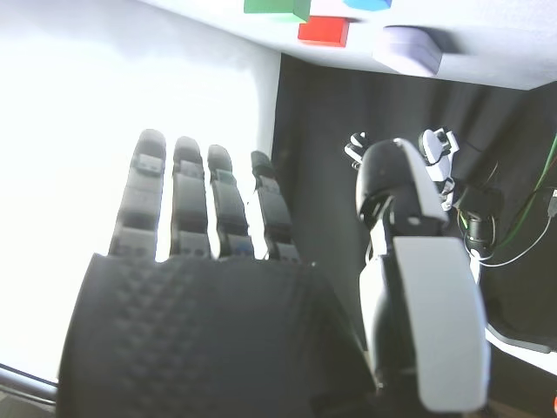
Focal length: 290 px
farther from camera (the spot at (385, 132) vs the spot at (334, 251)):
spot at (334, 251)
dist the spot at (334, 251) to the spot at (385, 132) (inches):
20
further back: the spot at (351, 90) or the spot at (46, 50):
spot at (351, 90)
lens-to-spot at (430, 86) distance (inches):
37
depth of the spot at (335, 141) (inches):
43
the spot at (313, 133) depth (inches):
44
